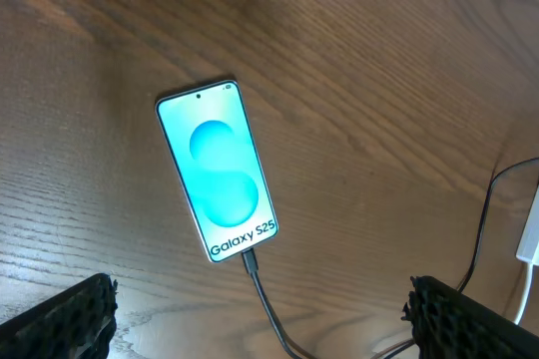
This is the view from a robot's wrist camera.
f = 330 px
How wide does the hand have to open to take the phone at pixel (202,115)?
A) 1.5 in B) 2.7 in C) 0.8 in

B)

